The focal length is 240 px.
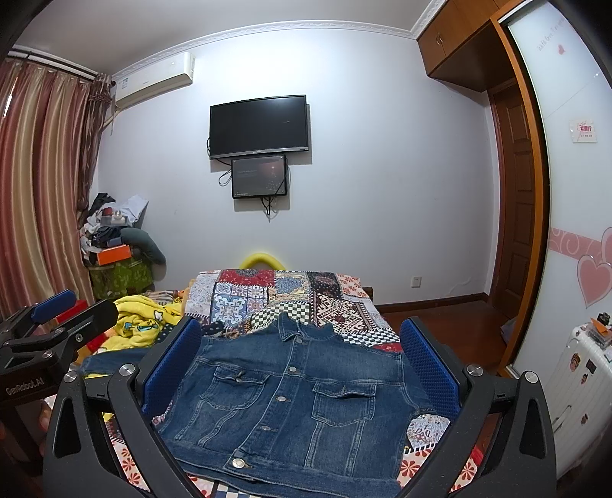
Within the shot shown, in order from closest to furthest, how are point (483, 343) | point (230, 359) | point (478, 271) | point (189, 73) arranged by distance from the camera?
point (230, 359) < point (483, 343) < point (189, 73) < point (478, 271)

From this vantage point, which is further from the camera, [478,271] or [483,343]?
[478,271]

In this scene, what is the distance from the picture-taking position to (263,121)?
1490mm

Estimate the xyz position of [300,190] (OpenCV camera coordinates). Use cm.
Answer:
(1.6, -44.6, 166.0)

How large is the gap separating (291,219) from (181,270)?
1024 millimetres

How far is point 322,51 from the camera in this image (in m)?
1.385

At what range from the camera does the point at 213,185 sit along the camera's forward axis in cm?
166.2

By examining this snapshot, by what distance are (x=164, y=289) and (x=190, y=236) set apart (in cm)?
57.8

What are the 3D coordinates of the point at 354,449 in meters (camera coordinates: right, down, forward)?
(0.082, 0.287, 0.250)

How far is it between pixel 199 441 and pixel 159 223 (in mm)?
1864

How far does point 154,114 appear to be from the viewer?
1512 millimetres

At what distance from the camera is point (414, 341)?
9.1cm

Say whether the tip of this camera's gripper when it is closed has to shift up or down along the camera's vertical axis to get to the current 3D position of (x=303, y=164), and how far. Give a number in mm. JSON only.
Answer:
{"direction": "up", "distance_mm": 675}

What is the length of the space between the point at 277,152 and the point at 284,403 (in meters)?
1.549

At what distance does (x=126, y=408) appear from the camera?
0.043 metres

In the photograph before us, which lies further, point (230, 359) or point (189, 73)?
point (189, 73)

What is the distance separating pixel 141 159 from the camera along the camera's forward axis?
160.3 cm

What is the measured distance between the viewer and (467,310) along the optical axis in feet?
5.543

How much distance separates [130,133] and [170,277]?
4.570 ft

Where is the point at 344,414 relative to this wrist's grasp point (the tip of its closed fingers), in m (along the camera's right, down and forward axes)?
(0.085, 0.263, 0.228)

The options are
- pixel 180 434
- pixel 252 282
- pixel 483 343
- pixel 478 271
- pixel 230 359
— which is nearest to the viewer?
pixel 180 434

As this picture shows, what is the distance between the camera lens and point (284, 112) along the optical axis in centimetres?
147.4

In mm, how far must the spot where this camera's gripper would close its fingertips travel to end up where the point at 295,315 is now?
660

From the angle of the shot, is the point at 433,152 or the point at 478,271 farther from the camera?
the point at 478,271

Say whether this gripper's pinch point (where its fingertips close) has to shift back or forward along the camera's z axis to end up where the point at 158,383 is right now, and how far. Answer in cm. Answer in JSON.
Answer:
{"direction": "back", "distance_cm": 6.7}

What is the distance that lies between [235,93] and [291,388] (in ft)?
6.275

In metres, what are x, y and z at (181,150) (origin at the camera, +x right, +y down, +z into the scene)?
(-0.937, -0.817, 1.594)
